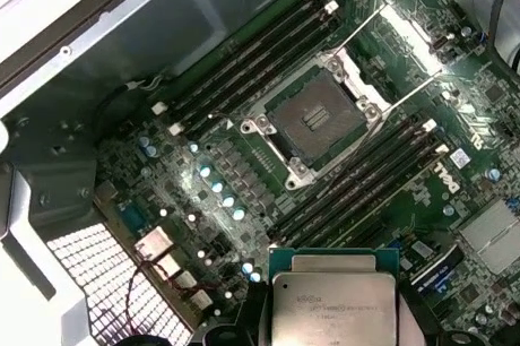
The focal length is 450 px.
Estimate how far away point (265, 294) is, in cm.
14.1
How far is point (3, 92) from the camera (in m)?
0.195
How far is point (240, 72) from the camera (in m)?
0.346
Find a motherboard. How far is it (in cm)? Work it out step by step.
Location: (353, 121)
Edge pixels: (194, 315), (505, 78)
Span in the image = √((505 - 194)² + (315 - 78)²) = 391 px
Actual span ≈ 29.9 cm
Depth = focal length × actual span / span in the image = 450 × 29.9 / 391 = 34.4 cm
